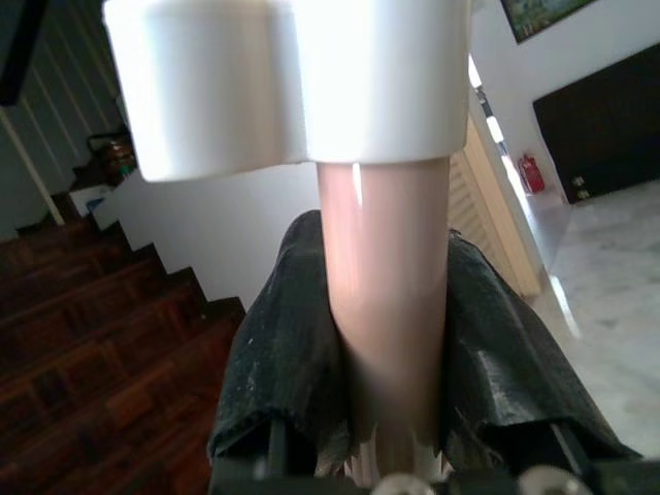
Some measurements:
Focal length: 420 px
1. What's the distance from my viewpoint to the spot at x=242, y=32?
Close to 8.2 cm.
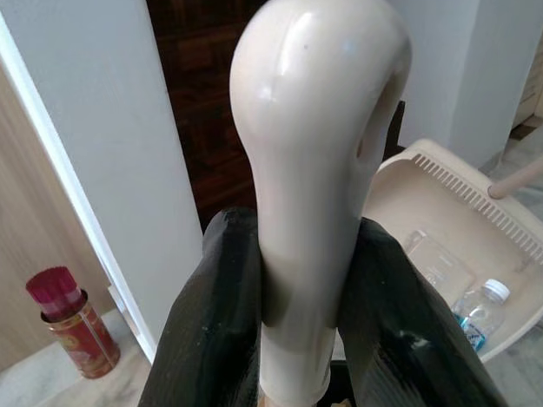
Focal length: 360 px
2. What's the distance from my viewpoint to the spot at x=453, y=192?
Close to 49.2 cm.
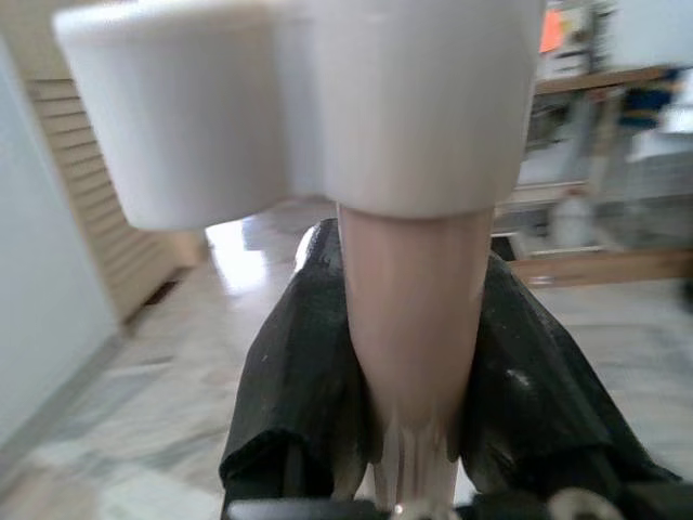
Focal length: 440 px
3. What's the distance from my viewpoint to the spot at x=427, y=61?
Close to 6.3 cm.
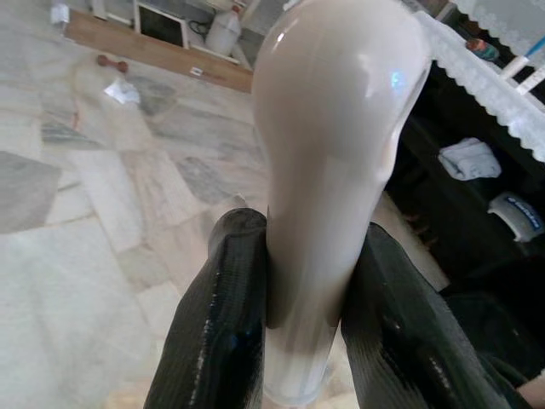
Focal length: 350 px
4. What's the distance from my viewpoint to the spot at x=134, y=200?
Close to 98.2 cm.
